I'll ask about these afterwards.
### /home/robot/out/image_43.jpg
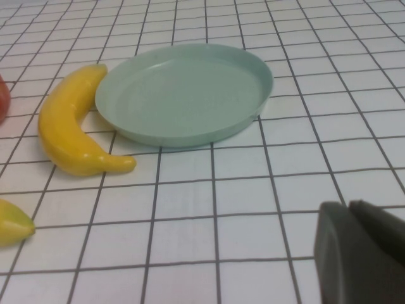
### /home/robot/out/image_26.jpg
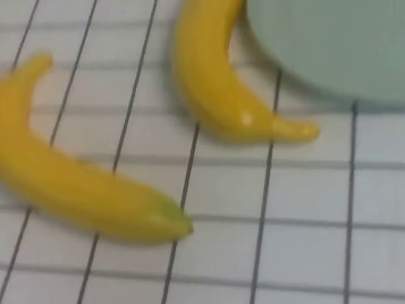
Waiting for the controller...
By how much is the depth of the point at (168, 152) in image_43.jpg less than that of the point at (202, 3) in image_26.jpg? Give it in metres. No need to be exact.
0.09 m
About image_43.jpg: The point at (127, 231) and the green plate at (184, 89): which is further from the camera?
The green plate at (184, 89)
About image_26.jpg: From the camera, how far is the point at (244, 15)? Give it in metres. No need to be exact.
0.49 m
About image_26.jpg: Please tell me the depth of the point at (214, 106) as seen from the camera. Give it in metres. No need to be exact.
0.41 m
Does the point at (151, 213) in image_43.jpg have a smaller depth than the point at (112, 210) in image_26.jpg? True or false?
True
